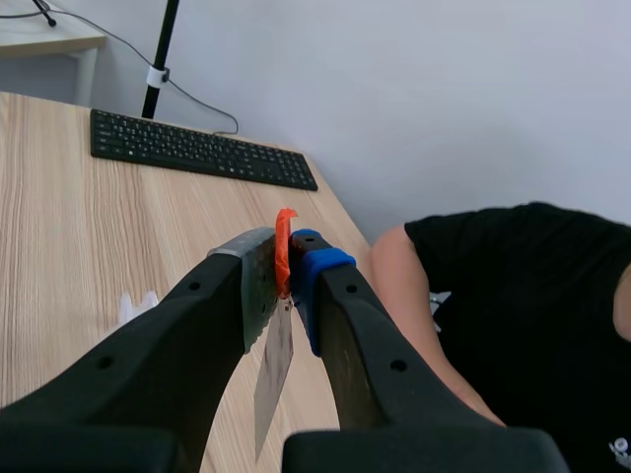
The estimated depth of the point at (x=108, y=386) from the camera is 0.058m.
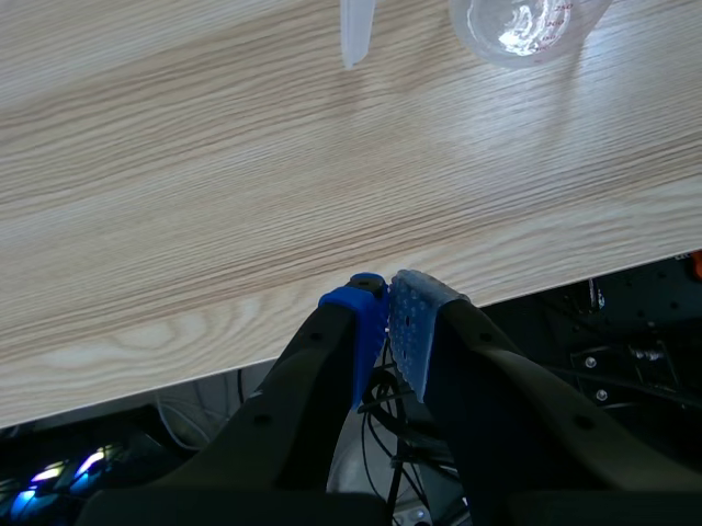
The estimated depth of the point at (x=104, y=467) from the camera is 0.913m.
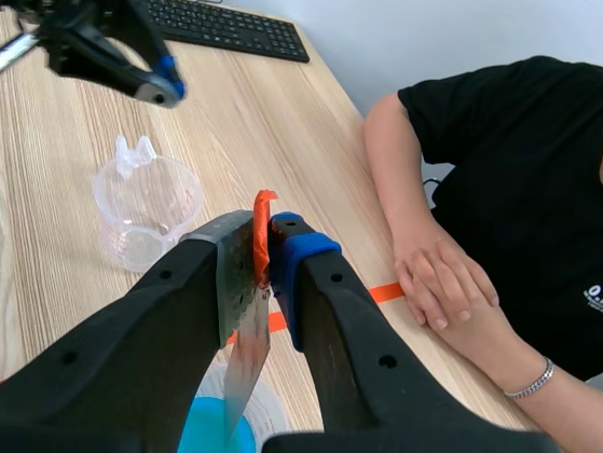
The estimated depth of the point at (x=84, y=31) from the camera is 0.262m.
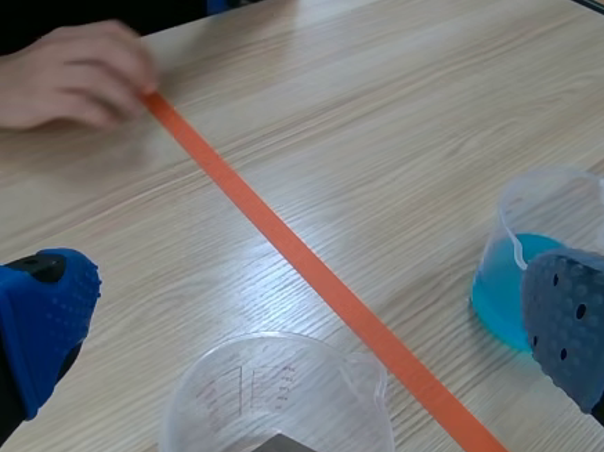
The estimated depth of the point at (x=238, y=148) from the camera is 0.460m.
